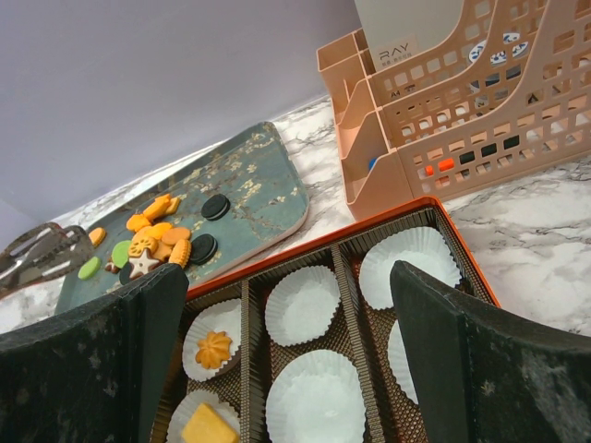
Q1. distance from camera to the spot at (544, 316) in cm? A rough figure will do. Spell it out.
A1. Twenty-eight centimetres.

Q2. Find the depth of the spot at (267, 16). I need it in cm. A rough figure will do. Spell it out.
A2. Fifty-seven centimetres.

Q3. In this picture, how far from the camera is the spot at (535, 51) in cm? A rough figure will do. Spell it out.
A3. Twenty-eight centimetres.

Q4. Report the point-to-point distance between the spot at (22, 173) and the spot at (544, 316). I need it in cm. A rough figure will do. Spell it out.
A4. Ninety-nine centimetres.

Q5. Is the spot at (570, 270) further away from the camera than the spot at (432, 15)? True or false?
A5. False.

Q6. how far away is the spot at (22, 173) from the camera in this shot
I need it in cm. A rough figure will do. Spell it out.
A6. Eighty-one centimetres.

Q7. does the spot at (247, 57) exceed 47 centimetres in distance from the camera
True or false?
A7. True.

